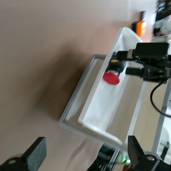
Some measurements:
how far to the button at [114, 72] from the fingertips
No need to be exact. Tell me briefly.
Close to 173 millimetres.

